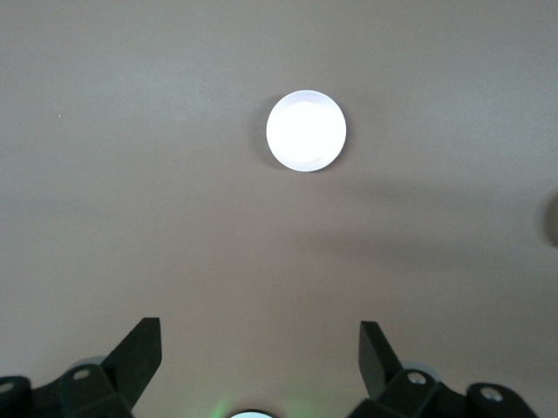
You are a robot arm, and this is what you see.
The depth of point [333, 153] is fifty-four centimetres.
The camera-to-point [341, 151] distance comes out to fifty-six centimetres.
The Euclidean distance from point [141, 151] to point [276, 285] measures thirty-three centimetres.
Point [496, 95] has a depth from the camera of fifty-three centimetres.
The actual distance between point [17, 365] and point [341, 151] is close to seventy-six centimetres.
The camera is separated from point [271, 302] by sixty-two centimetres.
